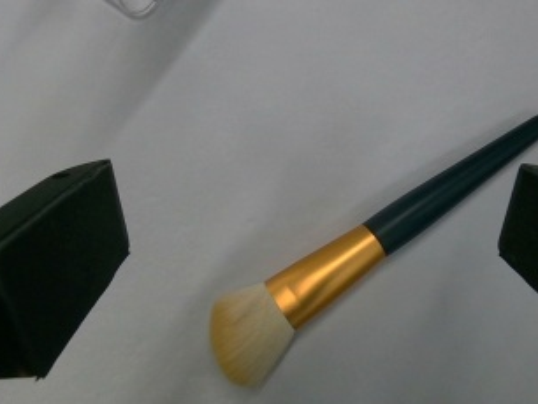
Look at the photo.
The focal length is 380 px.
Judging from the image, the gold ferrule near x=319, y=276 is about forty-five millimetres long.
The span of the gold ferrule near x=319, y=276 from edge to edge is eighteen millimetres.
